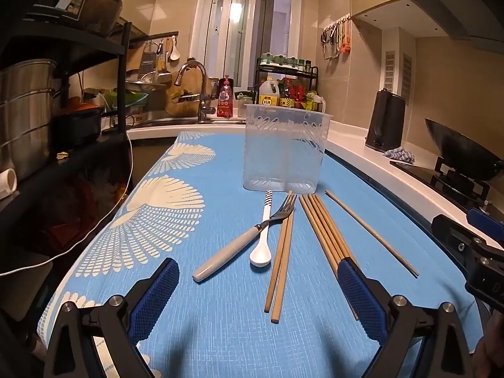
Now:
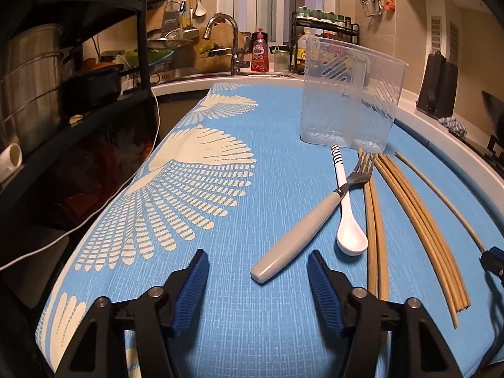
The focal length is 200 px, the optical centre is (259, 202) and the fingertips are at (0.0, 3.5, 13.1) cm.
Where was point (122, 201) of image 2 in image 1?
[109, 232]
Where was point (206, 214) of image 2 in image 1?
[168, 242]
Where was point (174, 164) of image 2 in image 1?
[146, 207]
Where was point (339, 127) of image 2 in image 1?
[275, 174]
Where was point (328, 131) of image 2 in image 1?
[266, 178]
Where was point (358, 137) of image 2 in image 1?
[292, 181]
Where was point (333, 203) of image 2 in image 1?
[253, 234]
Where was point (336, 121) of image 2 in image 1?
[272, 169]
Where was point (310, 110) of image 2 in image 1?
[250, 161]
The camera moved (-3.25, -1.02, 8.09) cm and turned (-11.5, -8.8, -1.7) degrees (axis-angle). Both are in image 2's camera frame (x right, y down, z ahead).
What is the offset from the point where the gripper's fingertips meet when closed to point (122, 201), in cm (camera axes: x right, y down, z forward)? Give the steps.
Same point in image 1: (109, 232)
Lens distortion: too large to triangulate
Depth ≈ 17.2 cm
Right of the camera ≈ -14.1 cm
Down from the camera ≈ 0.0 cm
From the fingertips = (right, down, depth) - fingertips = (-14.1, 0.0, 17.2) - (0.0, 3.5, 13.1) = (-14.1, -3.5, 4.1) cm
If I closed now, would that point be between the fingertips? no
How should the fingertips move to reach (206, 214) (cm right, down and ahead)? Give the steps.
Same point in image 1: (168, 242)
Lens distortion: too large to triangulate
Depth ≈ 15.8 cm
Right of the camera = (x - centre x) * depth / focal length = (206 - 259) * 15.8 / 200 = -4.2 cm
Down from the camera = (y - centre y) * depth / focal length = (214 - 202) * 15.8 / 200 = 0.9 cm
From the fingertips = (right, down, depth) - fingertips = (-4.2, 0.9, 15.8) - (0.0, 3.5, 13.1) = (-4.2, -2.6, 2.7) cm
If I closed now, would that point be between the fingertips? no
